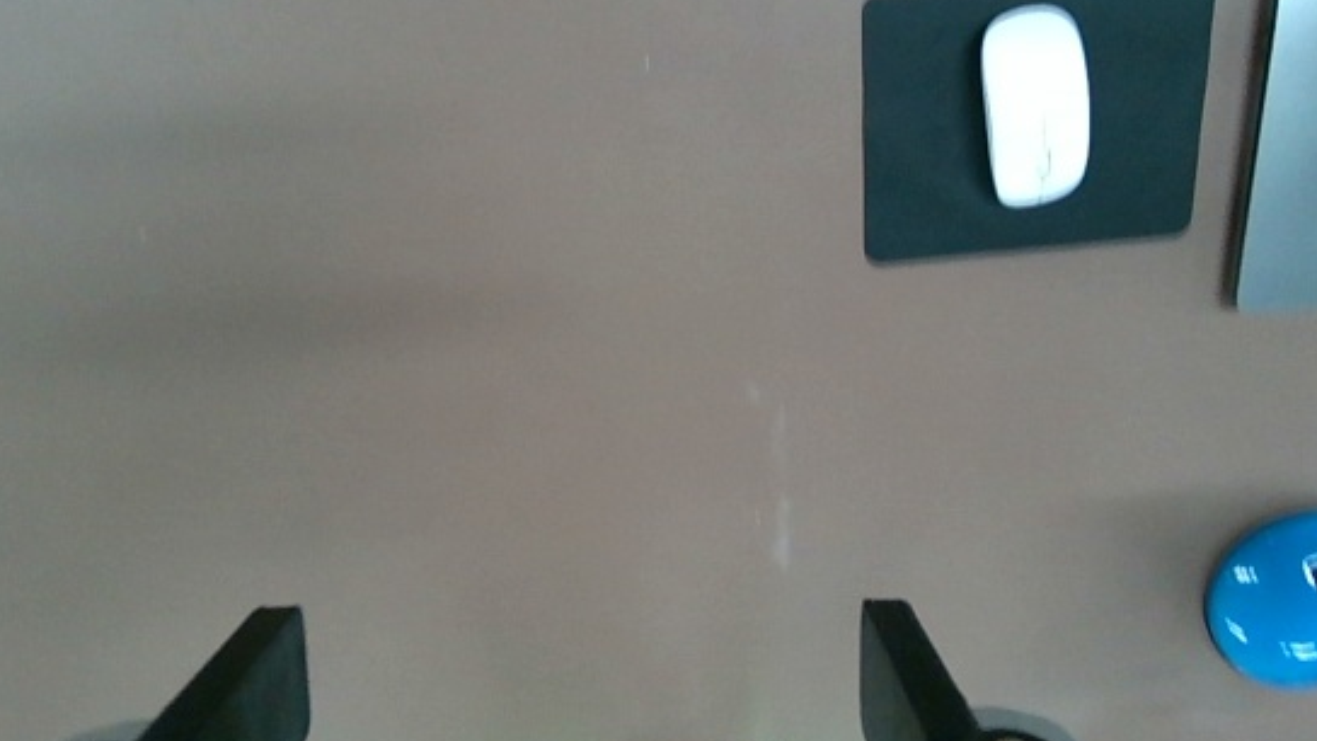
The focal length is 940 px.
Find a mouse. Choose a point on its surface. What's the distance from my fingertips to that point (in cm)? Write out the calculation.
Where the fingertips would meet: pixel (587, 619), depth ≈ 16.4 cm
Mouse: pixel (1034, 49), depth ≈ 52.8 cm
Ahead = object depth - fingertip depth = 52.8 - 16.4 = 36.4 cm
Right of the fingertips ≈ 23.0 cm
Down from the fingertips ≈ -18.4 cm
Total distance = sqrt(ahead^2 + right^2 + down^2) = sqrt(36.4^2 + 23.0^2 + (-18.4)^2) = 46.8 cm
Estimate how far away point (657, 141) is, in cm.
54.6
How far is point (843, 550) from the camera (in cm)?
64.6
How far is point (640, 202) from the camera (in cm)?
55.6
